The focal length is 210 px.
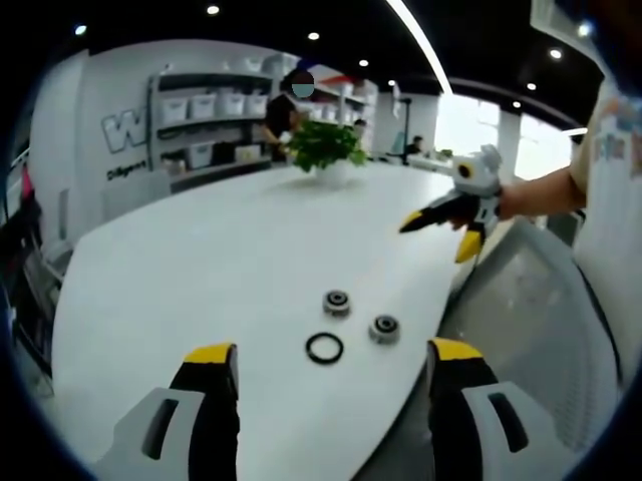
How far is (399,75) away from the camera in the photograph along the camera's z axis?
11.627ft

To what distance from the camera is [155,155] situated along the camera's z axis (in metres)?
1.476

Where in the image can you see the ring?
(325, 348)

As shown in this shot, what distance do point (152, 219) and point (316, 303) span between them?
28.40 inches

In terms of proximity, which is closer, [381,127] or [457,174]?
[457,174]

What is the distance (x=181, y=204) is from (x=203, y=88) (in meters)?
2.070

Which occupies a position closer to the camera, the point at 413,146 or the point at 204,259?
the point at 204,259

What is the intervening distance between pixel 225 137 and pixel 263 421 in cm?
291.3

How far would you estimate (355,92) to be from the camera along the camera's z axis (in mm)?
3298

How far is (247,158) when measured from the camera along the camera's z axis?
2254mm

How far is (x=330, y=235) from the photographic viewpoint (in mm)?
515

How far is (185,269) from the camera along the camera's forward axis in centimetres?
36.9

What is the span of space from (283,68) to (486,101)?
14.881ft

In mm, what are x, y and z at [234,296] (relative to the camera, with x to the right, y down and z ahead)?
(-155, 81, 319)

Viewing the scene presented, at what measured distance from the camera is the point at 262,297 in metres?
0.324

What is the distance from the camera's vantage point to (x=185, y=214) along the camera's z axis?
0.630m

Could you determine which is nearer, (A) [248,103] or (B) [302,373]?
(B) [302,373]

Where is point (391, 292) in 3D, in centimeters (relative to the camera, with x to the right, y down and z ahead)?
(10.6, 7.7, 34.6)
